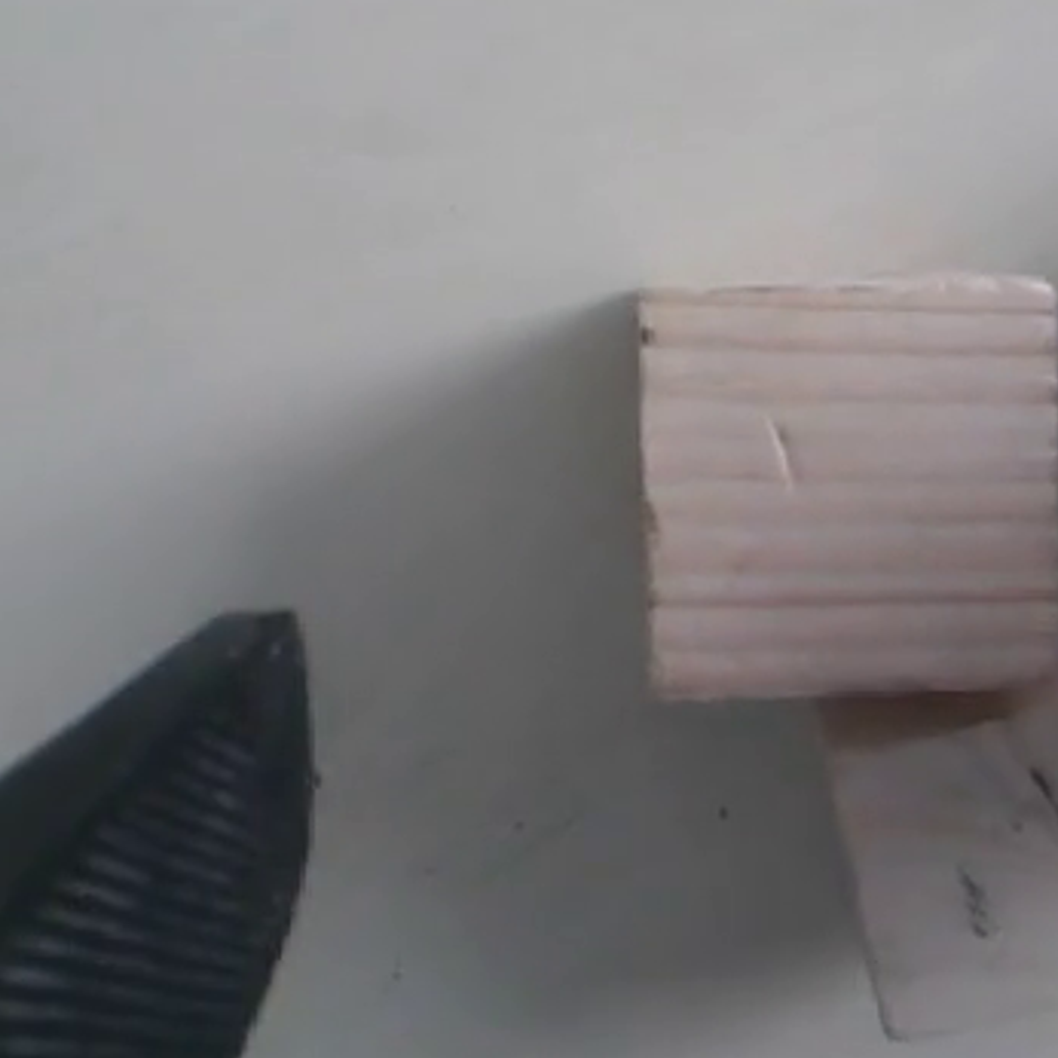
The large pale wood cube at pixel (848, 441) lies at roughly 18 centimeters from the camera.
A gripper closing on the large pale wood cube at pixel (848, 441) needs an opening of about 5 centimeters.
